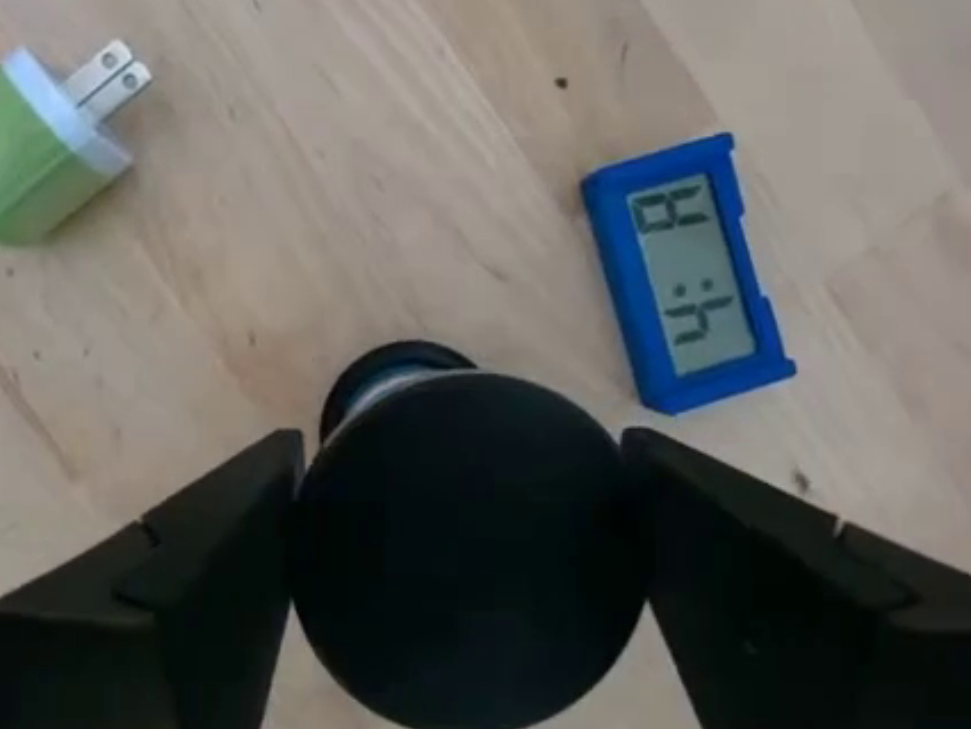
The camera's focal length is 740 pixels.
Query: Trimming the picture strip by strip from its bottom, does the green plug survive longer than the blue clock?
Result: yes
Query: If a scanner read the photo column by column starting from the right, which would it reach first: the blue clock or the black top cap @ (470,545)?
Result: the blue clock
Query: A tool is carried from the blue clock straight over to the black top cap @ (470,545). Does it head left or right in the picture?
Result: left
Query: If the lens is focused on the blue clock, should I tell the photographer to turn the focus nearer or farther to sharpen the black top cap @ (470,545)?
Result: nearer
